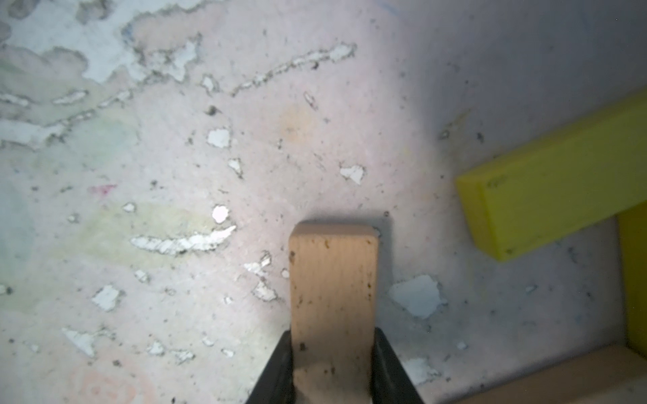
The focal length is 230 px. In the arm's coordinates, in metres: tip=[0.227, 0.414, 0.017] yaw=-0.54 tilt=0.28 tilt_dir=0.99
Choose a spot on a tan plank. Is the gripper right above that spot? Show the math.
Tan plank: at (333, 251)
Going straight down, the gripper lands at: (327, 338)
Error right in the picture ≈ 0.001 m
Error up in the picture ≈ 0.041 m
Picture right, in the arm's axes = (cos(yaw), sin(yaw)) = (cos(-0.54), sin(-0.54)) = (0.858, -0.514)
Picture up, in the arm's axes = (-sin(yaw), cos(yaw)) = (0.514, 0.858)
Move = error right × picture right + error up × picture up = 0.001 × (0.858, -0.514) + 0.041 × (0.514, 0.858) = (0.022, 0.035) m
Target = tip + move = (0.227, 0.414) + (0.022, 0.035) = (0.249, 0.449) m
Length of the move = √(0.022² + 0.035²) = 0.041 m
Lined up (within 0.02 m)? 0.041 ≥ 0.02, so no
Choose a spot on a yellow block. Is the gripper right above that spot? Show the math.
Yellow block: at (571, 178)
Going straight down, the gripper lands at: (327, 338)
Error right in the picture ≈ 0.073 m
Error up in the picture ≈ 0.063 m
Picture right, in the arm's axes = (cos(yaw), sin(yaw)) = (cos(-0.54), sin(-0.54)) = (0.858, -0.514)
Picture up, in the arm's axes = (-sin(yaw), cos(yaw)) = (0.514, 0.858)
Move = error right × picture right + error up × picture up = 0.073 × (0.858, -0.514) + 0.063 × (0.514, 0.858) = (0.095, 0.017) m
Target = tip + move = (0.227, 0.414) + (0.095, 0.017) = (0.322, 0.431) m
Length of the move = √(0.095² + 0.017²) = 0.097 m
Lined up (within 0.02 m)? 0.097 ≥ 0.02, so no
